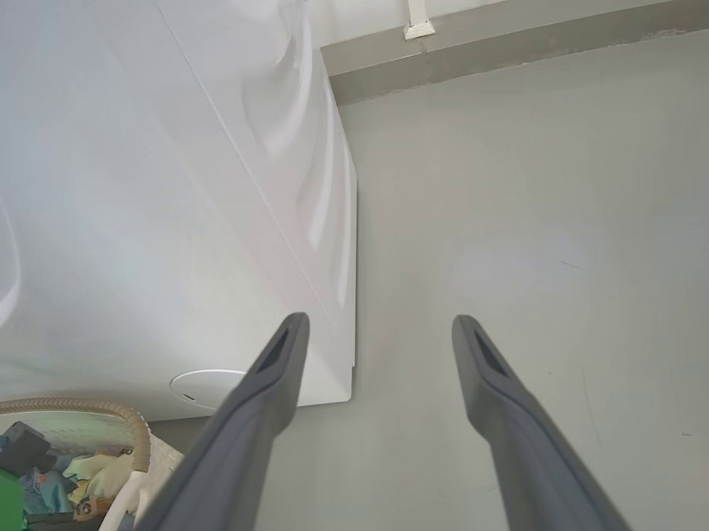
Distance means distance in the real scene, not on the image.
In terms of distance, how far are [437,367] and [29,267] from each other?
373mm

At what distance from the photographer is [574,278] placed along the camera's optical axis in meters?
0.45

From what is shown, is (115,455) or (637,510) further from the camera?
(115,455)

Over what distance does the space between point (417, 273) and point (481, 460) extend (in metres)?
0.25

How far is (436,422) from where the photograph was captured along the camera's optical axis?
0.38 m

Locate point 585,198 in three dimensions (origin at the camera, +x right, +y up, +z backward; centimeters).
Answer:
(35.1, 10.1, -53.2)

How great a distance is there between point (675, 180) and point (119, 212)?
690 mm

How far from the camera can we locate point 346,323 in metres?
0.39

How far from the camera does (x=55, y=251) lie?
7.45 inches

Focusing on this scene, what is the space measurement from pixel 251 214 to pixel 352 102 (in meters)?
0.76

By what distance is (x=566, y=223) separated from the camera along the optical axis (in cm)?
51.0

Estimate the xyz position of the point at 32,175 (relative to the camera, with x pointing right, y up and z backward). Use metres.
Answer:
(-0.135, 0.038, -0.152)

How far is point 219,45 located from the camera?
18.4 cm

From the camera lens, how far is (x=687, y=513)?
282mm

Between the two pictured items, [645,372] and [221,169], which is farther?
[645,372]

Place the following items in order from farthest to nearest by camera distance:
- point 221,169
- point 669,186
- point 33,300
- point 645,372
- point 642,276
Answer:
point 669,186
point 642,276
point 645,372
point 33,300
point 221,169

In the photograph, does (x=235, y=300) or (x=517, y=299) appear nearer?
(x=235, y=300)

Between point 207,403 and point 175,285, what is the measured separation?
20.6cm

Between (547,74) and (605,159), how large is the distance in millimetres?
338

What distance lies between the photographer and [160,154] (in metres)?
0.14

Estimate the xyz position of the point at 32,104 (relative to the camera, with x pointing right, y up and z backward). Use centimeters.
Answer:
(-11.4, 5.7, -12.7)

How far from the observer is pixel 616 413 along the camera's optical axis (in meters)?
0.34

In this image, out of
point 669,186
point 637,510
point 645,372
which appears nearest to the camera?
point 637,510
